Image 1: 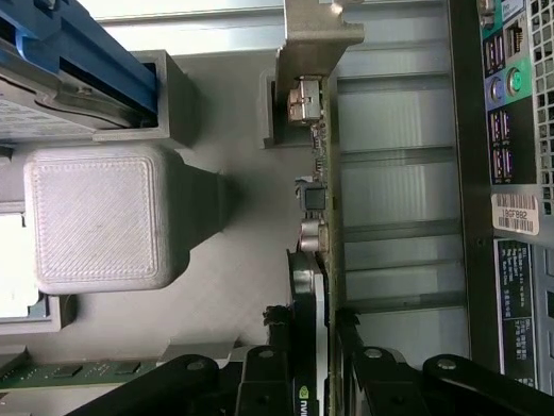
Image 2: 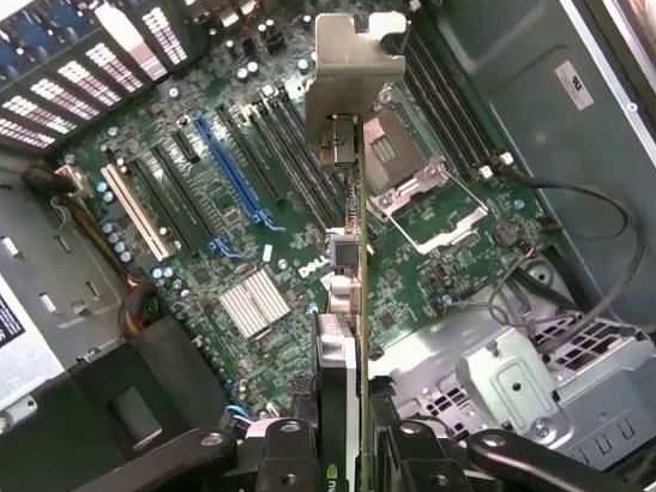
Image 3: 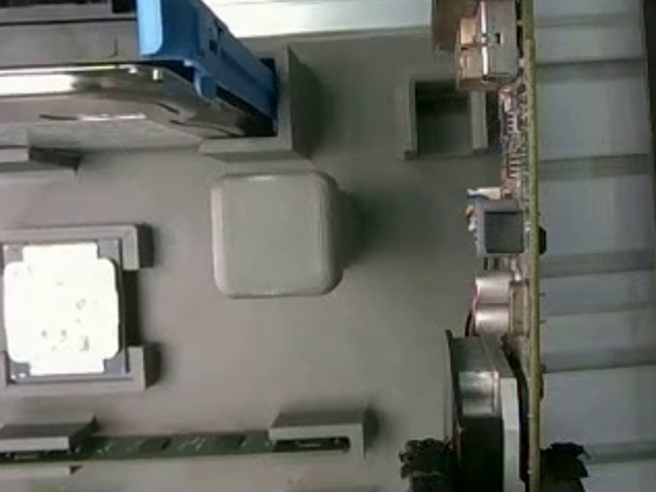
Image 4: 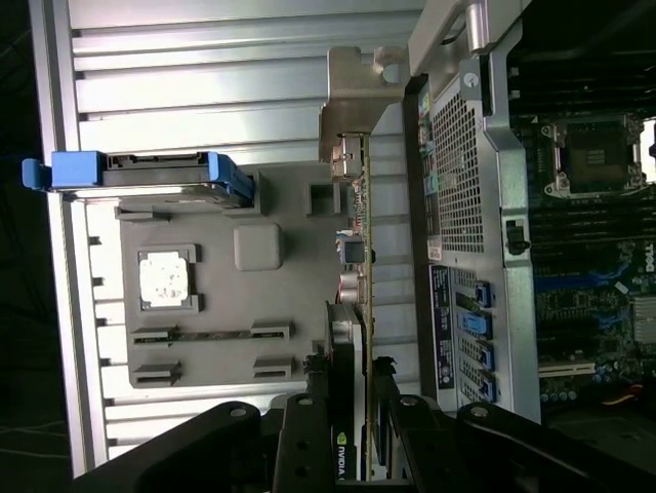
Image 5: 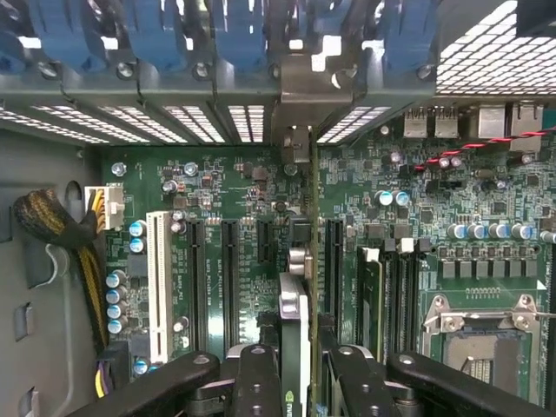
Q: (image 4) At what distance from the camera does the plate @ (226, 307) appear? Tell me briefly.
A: Looks like 15.3 inches.
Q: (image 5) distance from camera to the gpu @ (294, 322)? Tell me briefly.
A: 5.2 inches, roughly.
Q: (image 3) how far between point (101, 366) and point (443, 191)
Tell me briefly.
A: Just about 5.9 inches.
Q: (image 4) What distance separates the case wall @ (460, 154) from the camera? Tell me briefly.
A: Close to 11.1 inches.
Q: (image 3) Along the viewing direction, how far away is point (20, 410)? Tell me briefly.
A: Depth: 13.7 inches.
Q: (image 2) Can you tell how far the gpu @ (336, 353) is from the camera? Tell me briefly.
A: Estimated at 5.6 inches.
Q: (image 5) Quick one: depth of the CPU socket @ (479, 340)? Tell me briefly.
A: I'd estimate 8.3 inches.
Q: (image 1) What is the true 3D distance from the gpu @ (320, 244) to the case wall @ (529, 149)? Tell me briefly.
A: It comes to 4.0 inches.
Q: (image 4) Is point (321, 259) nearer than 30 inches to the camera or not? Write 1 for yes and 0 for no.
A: 1
